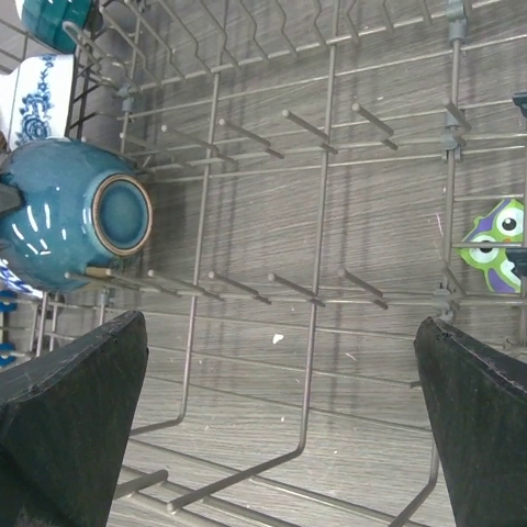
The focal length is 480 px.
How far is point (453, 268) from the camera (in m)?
0.32
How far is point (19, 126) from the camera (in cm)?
41.6
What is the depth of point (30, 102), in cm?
40.7
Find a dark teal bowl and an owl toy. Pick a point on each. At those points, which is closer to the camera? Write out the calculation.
Dark teal bowl: at (77, 230), depth ≈ 32.5 cm
Owl toy: at (497, 227), depth ≈ 29.2 cm
Compare the depths: 29.2 < 32.5
Closer: owl toy
